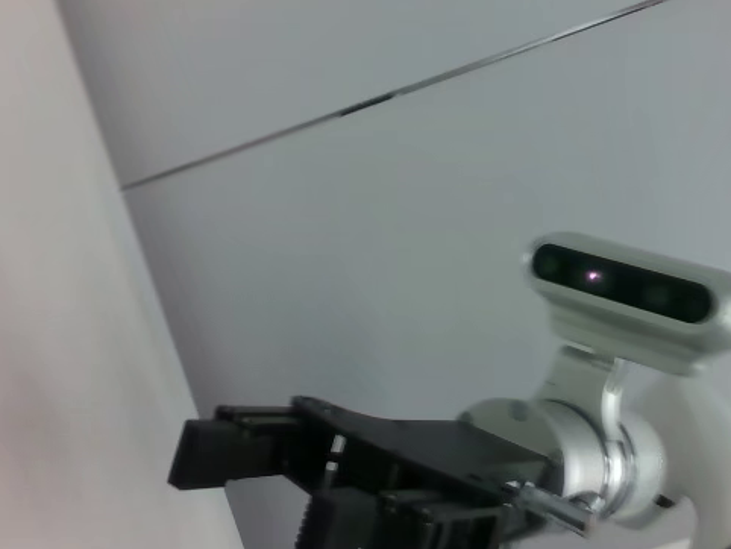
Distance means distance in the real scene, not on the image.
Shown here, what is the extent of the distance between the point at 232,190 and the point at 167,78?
91 millimetres

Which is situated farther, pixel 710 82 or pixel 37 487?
pixel 710 82

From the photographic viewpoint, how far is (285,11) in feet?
2.144

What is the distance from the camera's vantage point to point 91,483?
46.8 cm

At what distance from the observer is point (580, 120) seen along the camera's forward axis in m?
0.645

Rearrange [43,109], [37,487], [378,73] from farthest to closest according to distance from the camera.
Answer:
[378,73], [43,109], [37,487]

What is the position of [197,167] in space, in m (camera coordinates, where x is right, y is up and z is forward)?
(-0.121, 0.077, 0.672)

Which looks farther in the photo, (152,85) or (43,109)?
(152,85)

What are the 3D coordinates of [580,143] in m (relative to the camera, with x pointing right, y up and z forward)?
(0.150, 0.092, 0.647)

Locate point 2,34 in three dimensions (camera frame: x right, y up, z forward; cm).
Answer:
(-20.9, 13.8, 54.3)

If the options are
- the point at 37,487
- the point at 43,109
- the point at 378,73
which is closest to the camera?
the point at 37,487

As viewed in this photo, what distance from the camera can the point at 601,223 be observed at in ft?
2.136

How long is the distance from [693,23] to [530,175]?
14.9cm

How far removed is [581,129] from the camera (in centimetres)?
64.6

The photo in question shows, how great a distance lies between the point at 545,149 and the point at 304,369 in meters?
0.236

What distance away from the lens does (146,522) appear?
1.686ft

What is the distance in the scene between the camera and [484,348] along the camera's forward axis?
668mm

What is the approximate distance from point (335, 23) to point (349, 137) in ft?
0.259

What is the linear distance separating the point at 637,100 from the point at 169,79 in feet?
1.082

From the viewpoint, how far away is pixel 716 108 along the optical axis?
0.637 meters

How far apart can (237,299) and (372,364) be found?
110 millimetres

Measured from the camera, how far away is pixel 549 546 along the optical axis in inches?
26.58

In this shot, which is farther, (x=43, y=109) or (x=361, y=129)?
(x=361, y=129)
